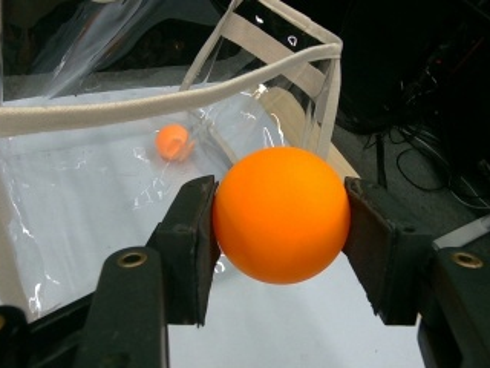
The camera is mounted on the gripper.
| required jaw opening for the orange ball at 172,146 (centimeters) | 3.5 |
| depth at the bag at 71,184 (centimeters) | 33.7 |
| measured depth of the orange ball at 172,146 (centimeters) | 37.9 |
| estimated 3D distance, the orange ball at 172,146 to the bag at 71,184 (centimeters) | 11.1 |
